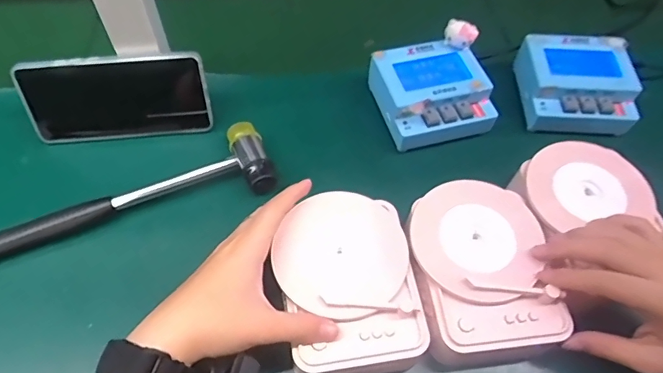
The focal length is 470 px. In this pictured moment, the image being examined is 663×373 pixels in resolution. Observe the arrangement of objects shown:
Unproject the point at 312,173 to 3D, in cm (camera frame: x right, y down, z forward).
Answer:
(-2.0, -1.4, 50.6)

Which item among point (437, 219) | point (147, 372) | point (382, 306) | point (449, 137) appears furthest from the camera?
point (449, 137)

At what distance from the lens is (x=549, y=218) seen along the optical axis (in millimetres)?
370

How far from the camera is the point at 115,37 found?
1.352ft

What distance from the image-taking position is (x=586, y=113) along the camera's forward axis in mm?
457

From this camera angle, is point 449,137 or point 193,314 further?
point 449,137

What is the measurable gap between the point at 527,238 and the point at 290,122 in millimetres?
273

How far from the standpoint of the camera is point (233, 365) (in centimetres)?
30.4

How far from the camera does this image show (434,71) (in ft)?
1.527

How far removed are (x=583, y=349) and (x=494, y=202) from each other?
12.2cm

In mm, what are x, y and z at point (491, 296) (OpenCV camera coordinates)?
(115, 79, 336)

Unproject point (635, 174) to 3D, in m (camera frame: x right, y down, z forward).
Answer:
(0.255, -0.010, 0.391)

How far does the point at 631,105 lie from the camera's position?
0.461 metres

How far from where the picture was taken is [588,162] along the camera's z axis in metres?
0.400

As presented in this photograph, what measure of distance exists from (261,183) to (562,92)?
30.8 centimetres

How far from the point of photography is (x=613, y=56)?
1.573ft

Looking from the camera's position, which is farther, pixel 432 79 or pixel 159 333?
pixel 432 79

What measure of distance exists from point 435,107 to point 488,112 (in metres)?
0.056

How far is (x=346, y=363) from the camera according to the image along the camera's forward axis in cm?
31.9

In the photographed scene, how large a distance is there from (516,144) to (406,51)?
0.486 feet

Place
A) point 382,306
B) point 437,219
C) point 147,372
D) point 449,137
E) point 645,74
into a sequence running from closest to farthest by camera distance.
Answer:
point 147,372, point 382,306, point 437,219, point 449,137, point 645,74

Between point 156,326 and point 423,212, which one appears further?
point 423,212

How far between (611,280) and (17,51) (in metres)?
0.857
